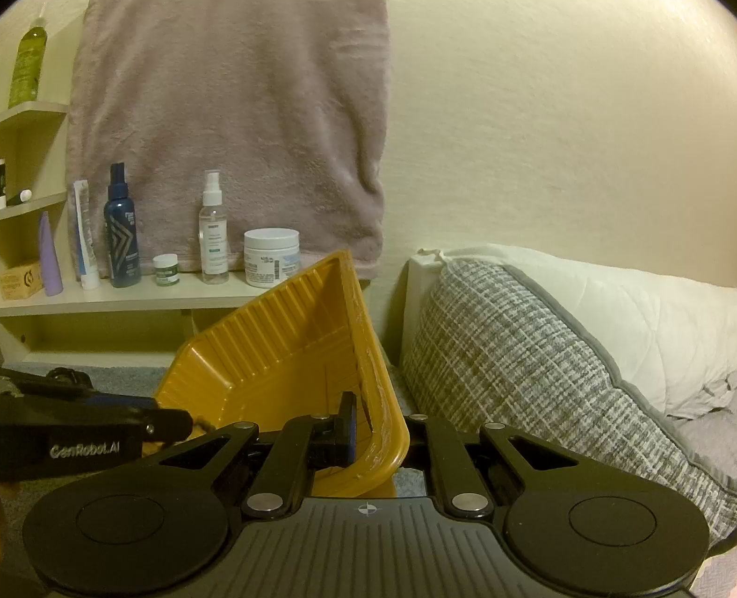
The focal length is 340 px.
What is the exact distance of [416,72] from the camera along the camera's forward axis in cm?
41.2

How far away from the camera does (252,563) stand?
0.038m

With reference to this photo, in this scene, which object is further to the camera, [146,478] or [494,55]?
[494,55]

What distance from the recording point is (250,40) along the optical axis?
31.4 centimetres

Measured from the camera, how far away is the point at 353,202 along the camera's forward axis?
41.6cm

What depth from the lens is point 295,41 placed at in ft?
1.069

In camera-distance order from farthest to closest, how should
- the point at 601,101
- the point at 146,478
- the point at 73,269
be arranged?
the point at 601,101 > the point at 73,269 > the point at 146,478

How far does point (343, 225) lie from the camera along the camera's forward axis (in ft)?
1.399

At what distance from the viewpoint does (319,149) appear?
0.382m

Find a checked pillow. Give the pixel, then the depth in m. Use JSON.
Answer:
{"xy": [508, 359], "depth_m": 0.261}

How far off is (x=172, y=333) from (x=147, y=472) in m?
0.443

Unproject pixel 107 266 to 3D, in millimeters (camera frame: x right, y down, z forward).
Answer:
(-340, -47, 362)

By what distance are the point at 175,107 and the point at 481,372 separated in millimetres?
441

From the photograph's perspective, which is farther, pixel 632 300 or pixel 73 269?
pixel 632 300

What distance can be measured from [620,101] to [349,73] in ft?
1.825

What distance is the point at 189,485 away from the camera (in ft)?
0.182

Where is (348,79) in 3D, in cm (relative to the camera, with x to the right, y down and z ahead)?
(-2.4, -26.3, 35.6)

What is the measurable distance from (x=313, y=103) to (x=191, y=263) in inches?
9.76
